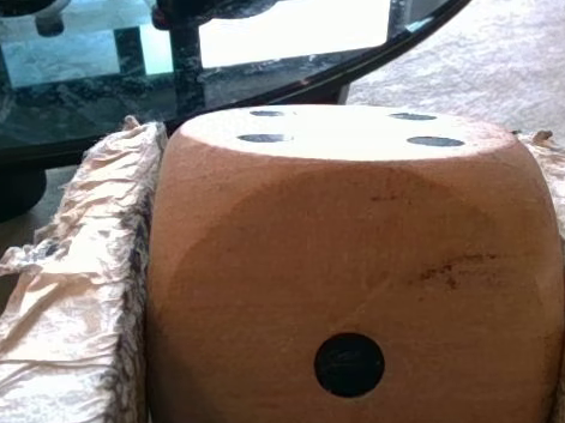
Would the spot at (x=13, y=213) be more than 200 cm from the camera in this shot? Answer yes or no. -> no
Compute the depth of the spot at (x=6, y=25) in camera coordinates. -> about 58.2 cm
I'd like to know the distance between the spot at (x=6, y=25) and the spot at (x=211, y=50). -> about 16.3 cm
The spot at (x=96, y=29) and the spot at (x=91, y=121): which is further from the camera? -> the spot at (x=96, y=29)
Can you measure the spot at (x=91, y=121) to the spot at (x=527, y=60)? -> about 103.8 cm
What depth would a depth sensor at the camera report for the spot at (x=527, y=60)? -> about 135.2 cm
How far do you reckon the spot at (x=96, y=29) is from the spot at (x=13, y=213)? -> about 55.3 cm
